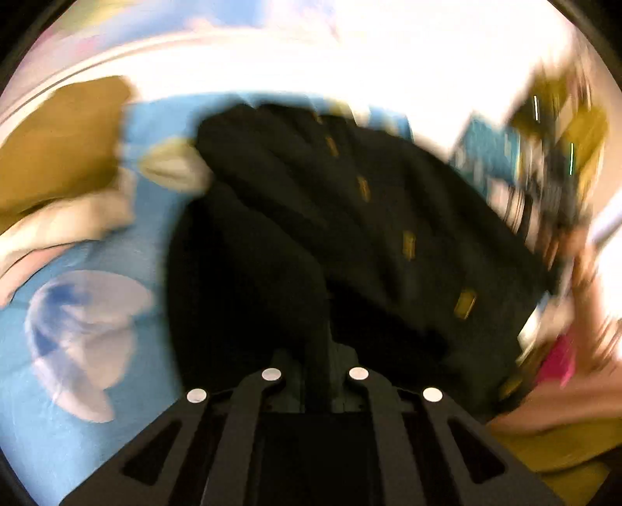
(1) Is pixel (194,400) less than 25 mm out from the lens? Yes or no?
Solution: No
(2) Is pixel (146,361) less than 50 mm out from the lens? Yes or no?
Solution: No
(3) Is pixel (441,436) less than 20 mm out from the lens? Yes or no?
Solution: No
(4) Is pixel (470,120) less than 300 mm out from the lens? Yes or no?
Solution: No
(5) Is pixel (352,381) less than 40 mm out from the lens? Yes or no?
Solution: No
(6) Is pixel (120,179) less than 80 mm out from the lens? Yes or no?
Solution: No
